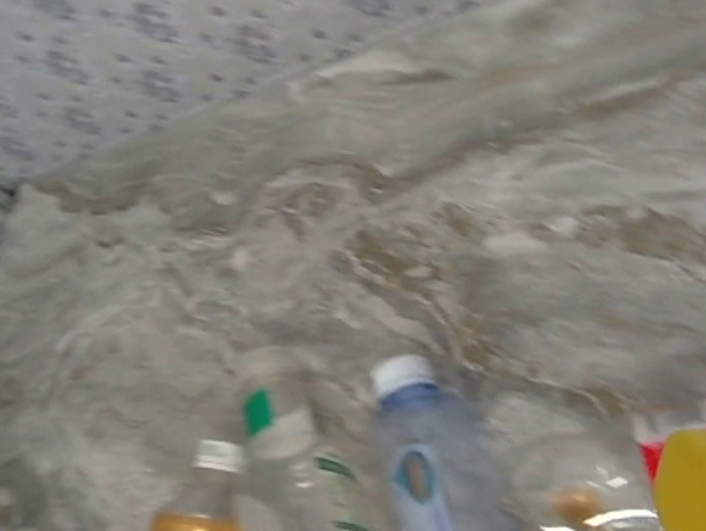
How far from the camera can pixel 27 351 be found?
0.637 metres

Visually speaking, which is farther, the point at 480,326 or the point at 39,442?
the point at 39,442

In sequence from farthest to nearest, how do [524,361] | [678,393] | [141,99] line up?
[141,99], [524,361], [678,393]

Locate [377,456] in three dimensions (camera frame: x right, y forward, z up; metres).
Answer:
(0.014, 0.407, -0.110)

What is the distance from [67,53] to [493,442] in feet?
1.628

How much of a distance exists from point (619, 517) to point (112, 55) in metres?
0.533

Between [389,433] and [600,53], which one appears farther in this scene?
[600,53]

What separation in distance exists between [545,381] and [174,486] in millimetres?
265

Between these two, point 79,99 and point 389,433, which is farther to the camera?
point 79,99

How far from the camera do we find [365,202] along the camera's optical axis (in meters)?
0.488

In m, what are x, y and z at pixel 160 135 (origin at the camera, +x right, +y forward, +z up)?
(-0.192, 0.662, 0.129)

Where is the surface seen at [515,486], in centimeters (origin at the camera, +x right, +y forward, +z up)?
(8.2, 36.1, -11.1)

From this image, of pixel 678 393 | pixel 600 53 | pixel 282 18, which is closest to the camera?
pixel 678 393

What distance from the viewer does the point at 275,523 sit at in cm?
37.4

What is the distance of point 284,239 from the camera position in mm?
516

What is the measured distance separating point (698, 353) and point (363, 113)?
290 millimetres

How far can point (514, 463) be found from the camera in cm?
36.6

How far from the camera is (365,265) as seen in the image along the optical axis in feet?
1.529

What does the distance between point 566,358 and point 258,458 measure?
7.08 inches

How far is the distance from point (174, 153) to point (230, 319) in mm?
208

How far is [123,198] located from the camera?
65.3cm

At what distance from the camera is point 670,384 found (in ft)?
1.120

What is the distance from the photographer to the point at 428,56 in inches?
20.10
